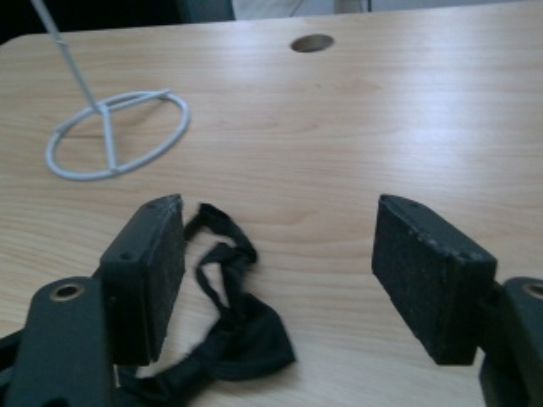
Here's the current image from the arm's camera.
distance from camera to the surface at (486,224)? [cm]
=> 21.7 centimetres
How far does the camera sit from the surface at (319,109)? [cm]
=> 32.2 centimetres
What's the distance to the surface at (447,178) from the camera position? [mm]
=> 245 millimetres
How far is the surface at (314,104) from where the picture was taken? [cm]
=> 32.9 centimetres
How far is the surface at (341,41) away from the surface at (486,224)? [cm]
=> 27.6 centimetres
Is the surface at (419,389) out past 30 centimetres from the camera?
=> no
